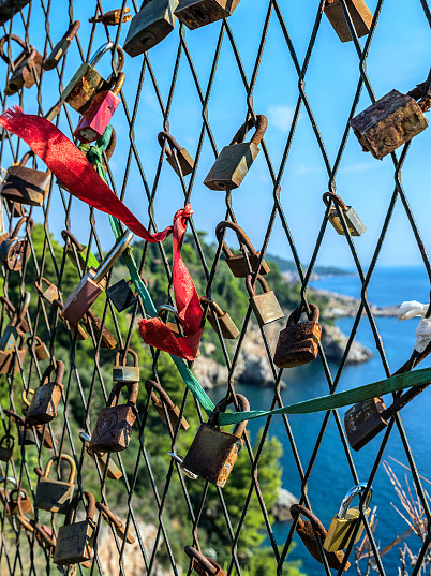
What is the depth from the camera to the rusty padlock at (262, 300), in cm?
66.4
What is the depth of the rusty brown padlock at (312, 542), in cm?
69.0
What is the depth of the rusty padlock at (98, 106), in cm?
84.9
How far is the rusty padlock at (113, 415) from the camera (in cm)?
84.7
